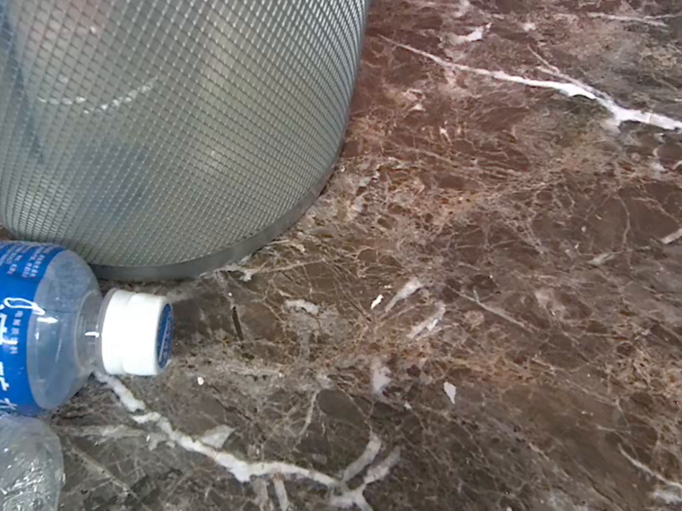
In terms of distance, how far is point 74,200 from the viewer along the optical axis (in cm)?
21.1

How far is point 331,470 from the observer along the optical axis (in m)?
0.231

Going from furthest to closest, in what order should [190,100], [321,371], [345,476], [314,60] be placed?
1. [321,371]
2. [345,476]
3. [314,60]
4. [190,100]

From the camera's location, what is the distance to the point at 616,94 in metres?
0.347

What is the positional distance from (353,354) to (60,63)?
0.540 feet

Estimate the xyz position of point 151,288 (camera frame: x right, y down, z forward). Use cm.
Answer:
(-9.4, 1.5, 26.4)

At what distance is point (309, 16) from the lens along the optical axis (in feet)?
0.612

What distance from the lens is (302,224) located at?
0.288 metres

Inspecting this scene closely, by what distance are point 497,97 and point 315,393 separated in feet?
0.658

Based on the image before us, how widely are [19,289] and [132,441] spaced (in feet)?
0.257

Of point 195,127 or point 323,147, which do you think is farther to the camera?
point 323,147

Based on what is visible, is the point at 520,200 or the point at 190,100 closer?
the point at 190,100

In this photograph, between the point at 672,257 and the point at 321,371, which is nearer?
the point at 321,371

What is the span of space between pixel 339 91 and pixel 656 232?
176mm

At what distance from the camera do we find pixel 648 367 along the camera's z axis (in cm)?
26.6

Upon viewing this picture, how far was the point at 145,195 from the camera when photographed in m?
0.212

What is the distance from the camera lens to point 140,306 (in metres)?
0.208

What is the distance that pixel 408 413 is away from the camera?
245 millimetres

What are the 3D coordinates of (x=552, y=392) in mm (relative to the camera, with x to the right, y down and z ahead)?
(89, 55, 256)

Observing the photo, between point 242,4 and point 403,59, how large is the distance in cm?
20.4

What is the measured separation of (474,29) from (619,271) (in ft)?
0.562

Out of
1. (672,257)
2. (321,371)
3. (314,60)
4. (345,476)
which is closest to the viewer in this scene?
(314,60)

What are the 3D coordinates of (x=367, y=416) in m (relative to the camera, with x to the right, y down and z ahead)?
(0.009, 0.065, 0.243)
